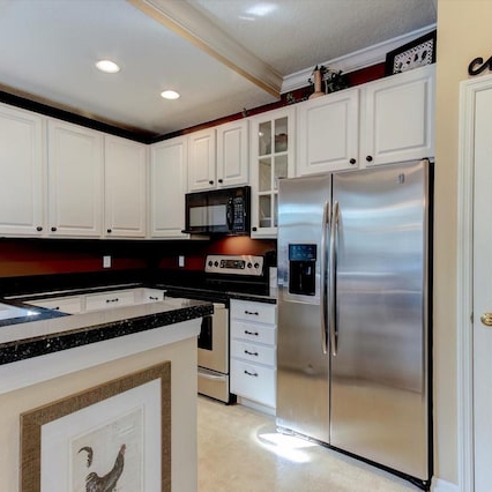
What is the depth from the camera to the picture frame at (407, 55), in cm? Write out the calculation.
Edges: (384, 70), (436, 45)
Actual span across the view ≈ 36.0 cm
Span in the image = √((436 - 384)² + (70 - 45)²) = 58 px
Focal length ≈ 350 px
Depth = focal length · actual span / span in the image = 350 · 36.0 / 58 = 217.2 cm
